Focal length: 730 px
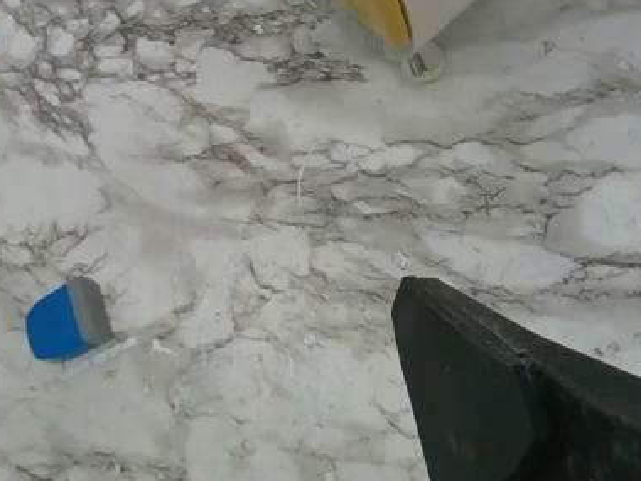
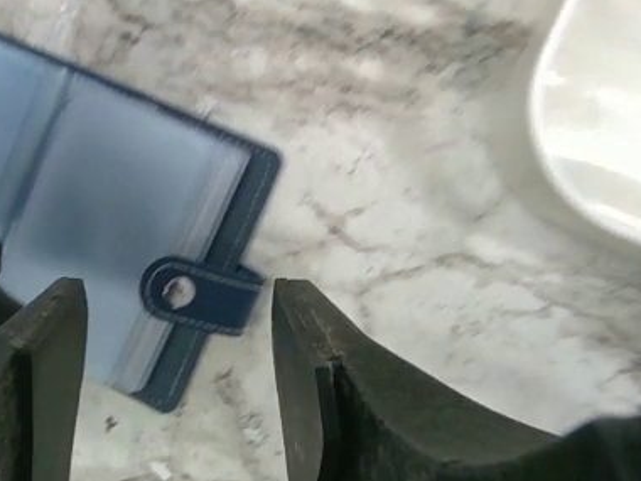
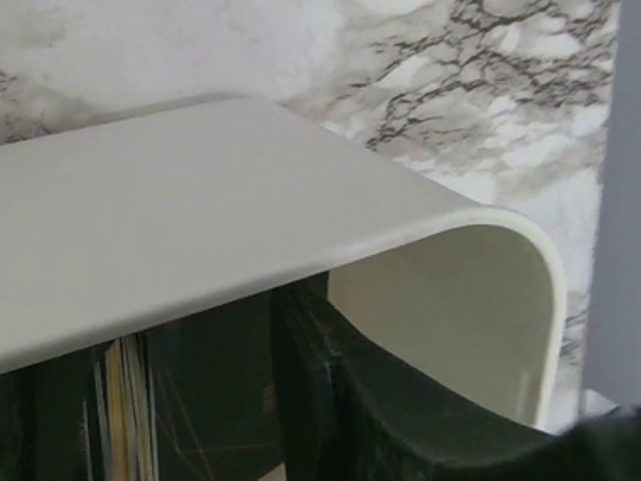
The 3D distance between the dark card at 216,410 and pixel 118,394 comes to 0.8 inches.
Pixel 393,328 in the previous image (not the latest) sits 10.2 inches from the camera.
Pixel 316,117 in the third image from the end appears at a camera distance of 18.1 inches.
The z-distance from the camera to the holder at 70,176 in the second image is 10.0 inches.
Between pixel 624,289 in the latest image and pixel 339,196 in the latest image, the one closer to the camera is pixel 339,196 in the latest image.
